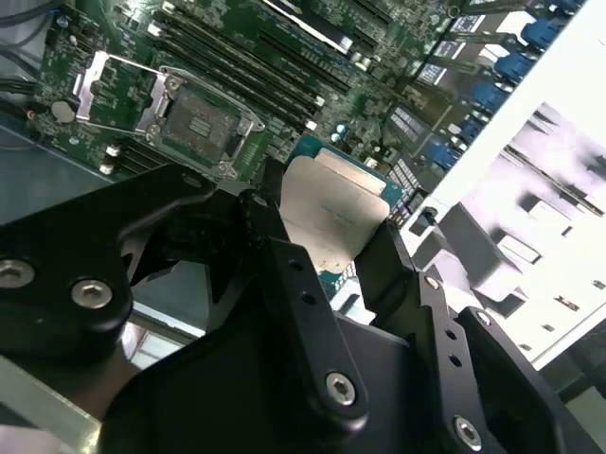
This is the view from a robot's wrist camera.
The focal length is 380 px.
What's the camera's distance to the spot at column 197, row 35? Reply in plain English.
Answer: I'd say 313 millimeters.
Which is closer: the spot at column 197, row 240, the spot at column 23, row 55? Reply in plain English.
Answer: The spot at column 197, row 240 is nearer.
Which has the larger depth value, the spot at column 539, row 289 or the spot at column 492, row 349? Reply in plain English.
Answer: That would be the spot at column 539, row 289.
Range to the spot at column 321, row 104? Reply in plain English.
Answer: Approximately 320 millimeters.
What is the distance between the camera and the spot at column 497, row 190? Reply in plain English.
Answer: Roughly 387 millimeters.
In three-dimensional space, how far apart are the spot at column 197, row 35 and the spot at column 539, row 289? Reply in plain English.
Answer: Roughly 469 millimeters in a straight line.
